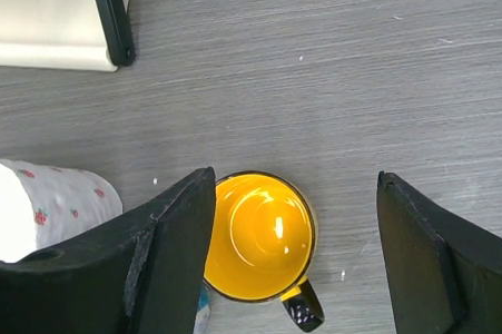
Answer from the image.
the bare white roll approach depth from the fingertips: 6 cm
the yellow mug approach depth from the fingertips: 9 cm
sideways offset of the yellow mug from fingertips: 3 cm to the left
the bare white roll L/R of the jaws: left
